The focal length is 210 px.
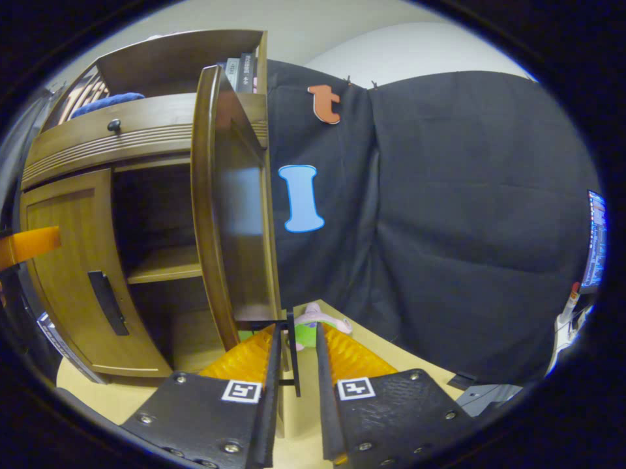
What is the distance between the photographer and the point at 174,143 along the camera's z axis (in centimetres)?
24.3

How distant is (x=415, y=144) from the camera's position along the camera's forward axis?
83.4 cm

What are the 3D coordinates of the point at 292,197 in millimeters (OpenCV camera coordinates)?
(-76, -159, 775)

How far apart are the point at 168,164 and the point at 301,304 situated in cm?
80.3

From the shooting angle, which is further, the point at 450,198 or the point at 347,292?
the point at 347,292

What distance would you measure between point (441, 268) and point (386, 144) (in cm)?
74.0

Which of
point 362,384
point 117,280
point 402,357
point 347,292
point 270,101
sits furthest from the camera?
point 347,292

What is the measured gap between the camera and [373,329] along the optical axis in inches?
42.87

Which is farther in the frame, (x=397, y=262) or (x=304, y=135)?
(x=397, y=262)

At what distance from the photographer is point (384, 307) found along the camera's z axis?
1053mm

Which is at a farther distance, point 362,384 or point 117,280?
point 117,280

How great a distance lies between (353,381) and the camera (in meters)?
0.061

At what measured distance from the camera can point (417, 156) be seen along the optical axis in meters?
0.839

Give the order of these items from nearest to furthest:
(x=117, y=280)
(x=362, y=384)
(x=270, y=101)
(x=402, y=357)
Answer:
1. (x=362, y=384)
2. (x=117, y=280)
3. (x=402, y=357)
4. (x=270, y=101)

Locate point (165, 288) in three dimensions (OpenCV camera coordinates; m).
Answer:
(-0.491, 0.205, 0.553)

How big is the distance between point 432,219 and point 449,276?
0.286m

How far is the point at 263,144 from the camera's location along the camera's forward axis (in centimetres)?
32.2

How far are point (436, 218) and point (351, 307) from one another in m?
0.669

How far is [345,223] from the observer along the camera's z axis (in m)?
0.936

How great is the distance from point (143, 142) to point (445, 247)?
101.4 centimetres

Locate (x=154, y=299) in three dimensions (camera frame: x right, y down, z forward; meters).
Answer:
(-0.536, 0.252, 0.530)

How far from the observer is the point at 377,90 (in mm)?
943

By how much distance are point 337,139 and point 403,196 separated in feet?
1.423
